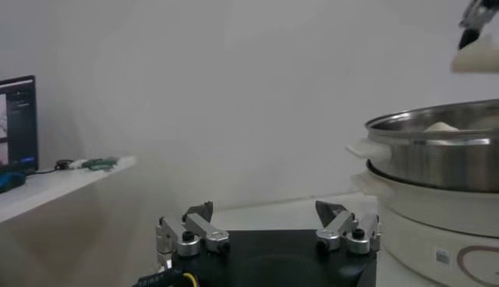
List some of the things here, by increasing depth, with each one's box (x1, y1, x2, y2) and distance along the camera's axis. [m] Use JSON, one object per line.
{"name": "white electric cooker", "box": [347, 100, 499, 287], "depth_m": 0.317}
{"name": "stainless steel steamer pot", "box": [347, 100, 499, 193], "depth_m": 0.349}
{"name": "black computer mouse", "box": [0, 172, 27, 193], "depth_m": 0.447}
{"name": "black monitor", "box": [0, 76, 38, 174], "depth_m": 0.638}

